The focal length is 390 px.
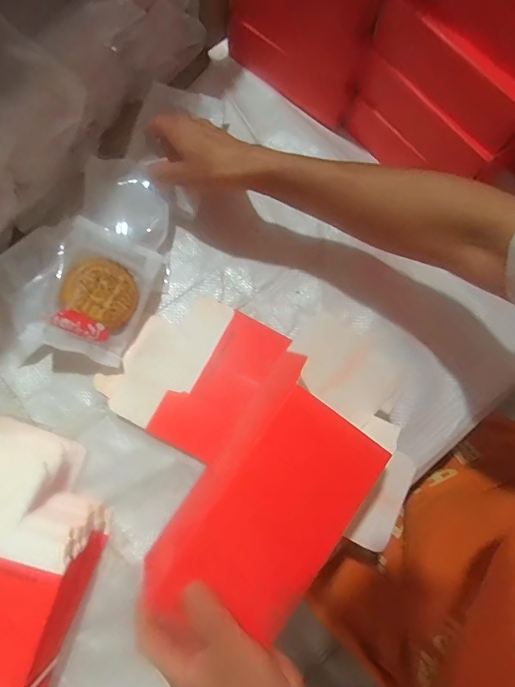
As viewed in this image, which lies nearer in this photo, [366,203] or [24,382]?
[366,203]

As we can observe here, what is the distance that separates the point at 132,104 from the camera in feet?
1.491

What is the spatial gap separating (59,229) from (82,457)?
23.4 centimetres

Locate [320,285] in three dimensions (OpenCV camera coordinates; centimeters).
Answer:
(6.9, -6.3, 41.9)

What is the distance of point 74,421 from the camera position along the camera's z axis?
381mm

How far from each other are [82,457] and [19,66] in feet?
1.137

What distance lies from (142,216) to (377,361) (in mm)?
291

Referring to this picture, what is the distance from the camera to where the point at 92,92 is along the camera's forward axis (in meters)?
0.427

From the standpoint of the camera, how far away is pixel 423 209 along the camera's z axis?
29.1 centimetres

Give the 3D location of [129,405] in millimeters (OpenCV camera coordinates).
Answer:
(-122, 59, 372)

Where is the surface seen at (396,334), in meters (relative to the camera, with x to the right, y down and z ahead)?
(0.148, -0.009, 0.415)

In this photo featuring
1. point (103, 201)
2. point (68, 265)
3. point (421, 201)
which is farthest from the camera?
point (103, 201)

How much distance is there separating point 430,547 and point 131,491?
12.31 inches

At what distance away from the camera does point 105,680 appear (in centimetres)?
32.8

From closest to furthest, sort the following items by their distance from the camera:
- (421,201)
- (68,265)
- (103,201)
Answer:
(421,201) → (68,265) → (103,201)

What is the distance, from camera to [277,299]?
1.384 ft

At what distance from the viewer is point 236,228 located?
449 millimetres

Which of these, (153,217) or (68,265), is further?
(153,217)

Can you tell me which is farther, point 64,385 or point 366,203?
point 64,385

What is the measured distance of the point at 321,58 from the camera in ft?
1.396

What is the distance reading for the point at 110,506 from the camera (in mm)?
363

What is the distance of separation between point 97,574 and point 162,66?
533mm

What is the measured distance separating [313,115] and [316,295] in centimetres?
24.5
